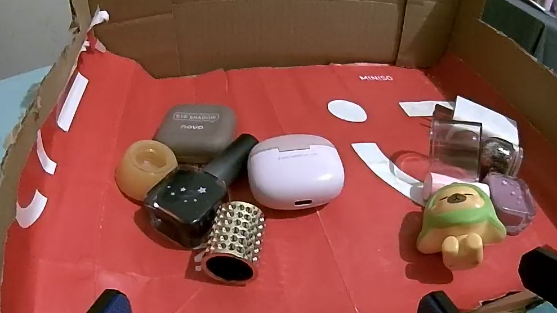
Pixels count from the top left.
**Question:** Measuring how far the amber jar is from the studded gold cylinder located at (231, 242), with the tape's end hooked on the studded gold cylinder located at (231, 242), which way does the tape run across the photo: left or right?
(1) left
(2) right
**Answer:** (1)

**Question:** If a scanner bar swept this photo starting at its right side, which would it pass over sooner, the studded gold cylinder located at (231, 242) or the amber jar?
(1) the amber jar
(2) the studded gold cylinder
**Answer:** (2)

